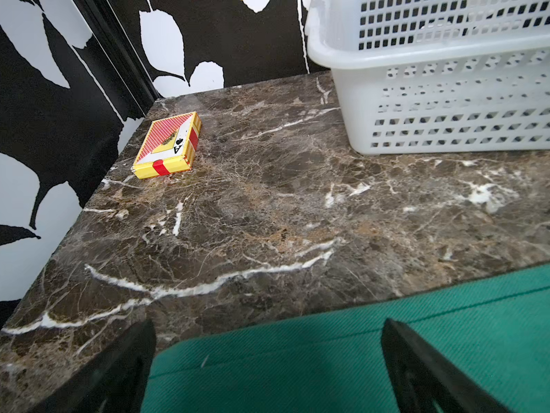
Seen from the camera, which is farther off, the spot at (221, 80) or the spot at (94, 370)? -> The spot at (221, 80).
Could you estimate how far the spot at (253, 226) is from the camera? -> 20.7cm.
What distance is there between the spot at (253, 226) and the spot at (58, 273)? -> 19.2cm.
From the camera's point of view, which is nearer: the spot at (129, 130) or the spot at (58, 273)? -> The spot at (58, 273).
I'm wondering how far the spot at (237, 145) is from the spot at (221, 80). -> 19.0cm.
Compute the depth difference, the spot at (237, 145) minus the spot at (225, 226). -> 6.9cm.
